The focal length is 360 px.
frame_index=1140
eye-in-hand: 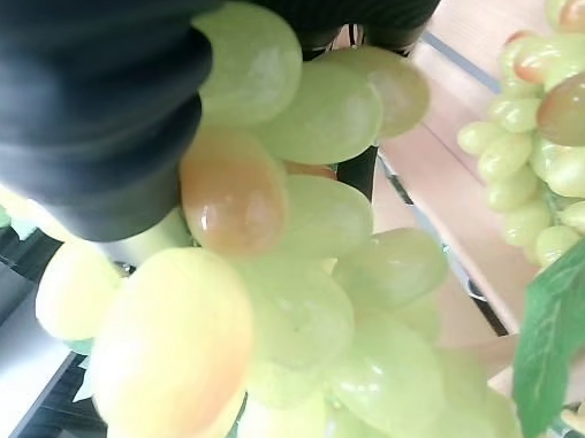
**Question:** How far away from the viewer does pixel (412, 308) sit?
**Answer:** 3.7 in

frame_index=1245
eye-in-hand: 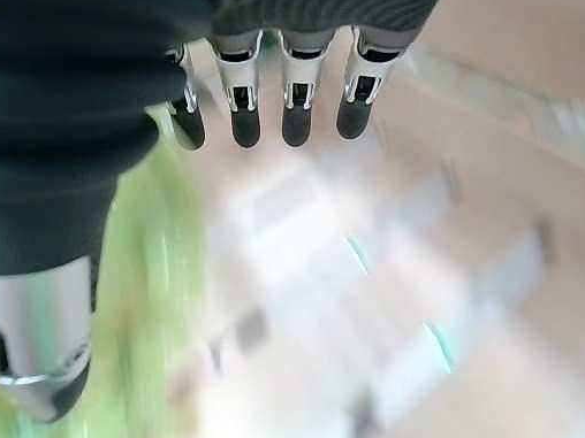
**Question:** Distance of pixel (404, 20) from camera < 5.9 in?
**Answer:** Yes

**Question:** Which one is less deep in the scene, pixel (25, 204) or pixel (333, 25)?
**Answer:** Pixel (25, 204)

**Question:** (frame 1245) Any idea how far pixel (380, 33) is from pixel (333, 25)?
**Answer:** 0.8 in

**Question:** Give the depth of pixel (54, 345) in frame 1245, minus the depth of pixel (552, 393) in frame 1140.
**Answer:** -1.1 in

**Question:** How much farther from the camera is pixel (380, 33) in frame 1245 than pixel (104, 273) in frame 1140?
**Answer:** 0.8 in

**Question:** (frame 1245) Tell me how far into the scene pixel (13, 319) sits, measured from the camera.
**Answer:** 2.3 in

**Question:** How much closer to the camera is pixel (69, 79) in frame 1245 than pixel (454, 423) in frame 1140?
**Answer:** 1.5 in

